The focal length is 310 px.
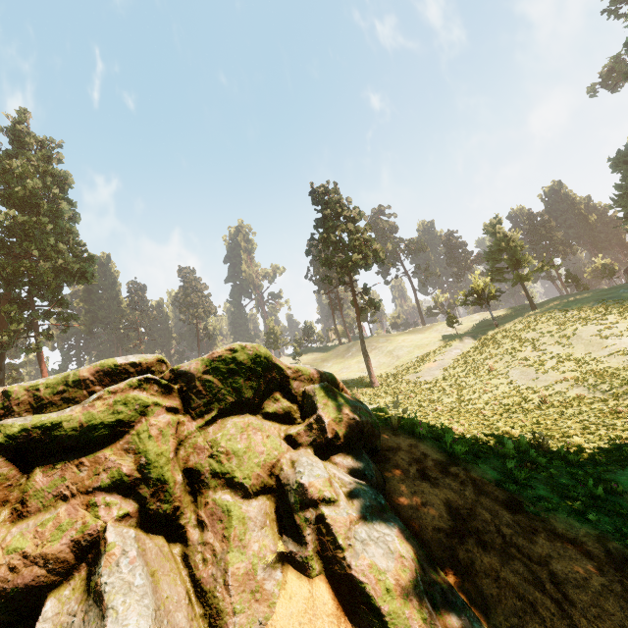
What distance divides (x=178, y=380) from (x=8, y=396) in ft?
8.70

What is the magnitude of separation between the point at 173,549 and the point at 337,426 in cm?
301

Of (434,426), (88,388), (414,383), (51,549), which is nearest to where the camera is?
(51,549)

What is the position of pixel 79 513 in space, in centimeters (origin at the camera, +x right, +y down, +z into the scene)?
(-298, 254, 399)

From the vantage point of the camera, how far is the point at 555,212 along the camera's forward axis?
71.2 m

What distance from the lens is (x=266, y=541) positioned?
4.32m

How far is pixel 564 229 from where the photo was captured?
230ft

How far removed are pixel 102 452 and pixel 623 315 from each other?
34584 millimetres

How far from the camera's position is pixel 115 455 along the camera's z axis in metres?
4.39

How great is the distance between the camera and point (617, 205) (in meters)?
39.7

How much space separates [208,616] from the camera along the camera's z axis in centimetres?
375

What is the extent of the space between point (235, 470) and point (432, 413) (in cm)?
1682

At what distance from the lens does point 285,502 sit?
4.75 meters

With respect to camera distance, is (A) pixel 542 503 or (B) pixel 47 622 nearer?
(B) pixel 47 622

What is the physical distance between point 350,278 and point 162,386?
31.6m

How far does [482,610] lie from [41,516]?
5.73 metres

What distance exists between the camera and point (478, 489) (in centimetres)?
630

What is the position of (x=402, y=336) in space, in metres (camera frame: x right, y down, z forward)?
(14.94, 3.72, 52.84)

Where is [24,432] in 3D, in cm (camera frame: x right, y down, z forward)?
(-395, 161, 428)

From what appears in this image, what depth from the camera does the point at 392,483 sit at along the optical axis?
5.62 meters

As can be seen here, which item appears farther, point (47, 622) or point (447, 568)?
point (447, 568)

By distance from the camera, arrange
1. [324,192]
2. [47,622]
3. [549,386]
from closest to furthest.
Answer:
[47,622] < [549,386] < [324,192]
